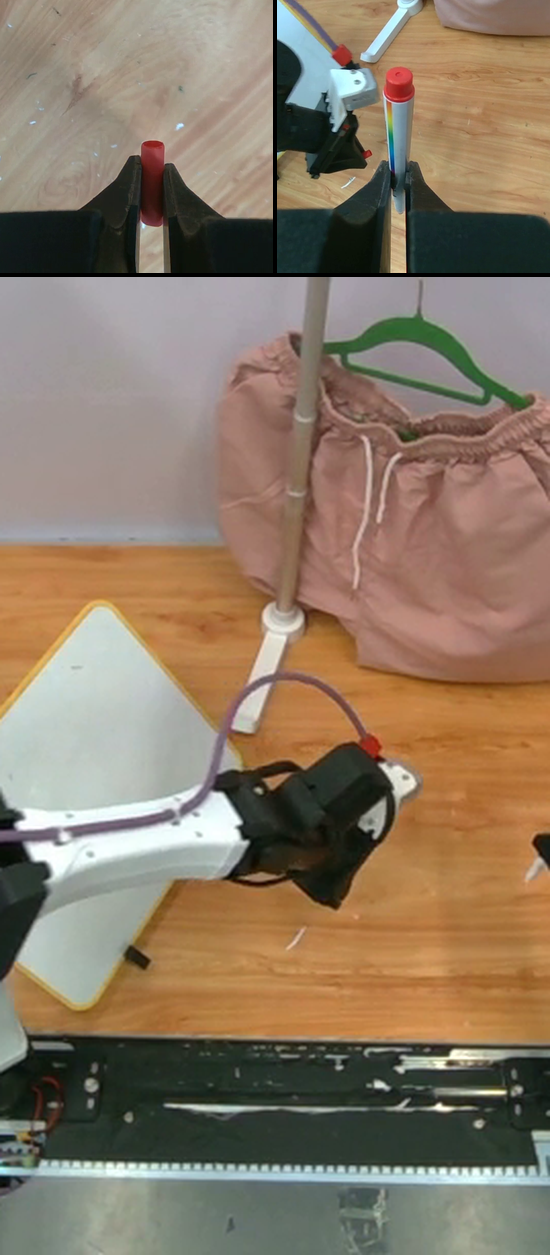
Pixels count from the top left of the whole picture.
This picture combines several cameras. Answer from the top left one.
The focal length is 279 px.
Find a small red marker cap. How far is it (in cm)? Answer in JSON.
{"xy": [152, 152], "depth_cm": 12.7}
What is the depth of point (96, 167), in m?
0.194
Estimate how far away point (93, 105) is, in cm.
17.9
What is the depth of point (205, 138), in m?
0.196
